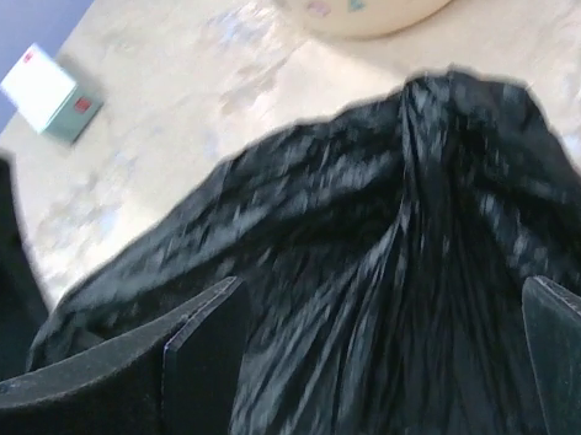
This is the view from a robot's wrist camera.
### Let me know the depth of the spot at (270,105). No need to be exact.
~45 centimeters

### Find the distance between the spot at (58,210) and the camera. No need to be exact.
~56 centimeters

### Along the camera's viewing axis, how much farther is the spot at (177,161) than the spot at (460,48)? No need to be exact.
~12 centimeters

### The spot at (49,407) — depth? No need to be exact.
~7 centimeters

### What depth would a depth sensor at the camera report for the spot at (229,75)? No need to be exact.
~49 centimeters

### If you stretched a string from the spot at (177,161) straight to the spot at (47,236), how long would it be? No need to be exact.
~16 centimeters

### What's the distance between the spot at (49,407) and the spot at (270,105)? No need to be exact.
~40 centimeters

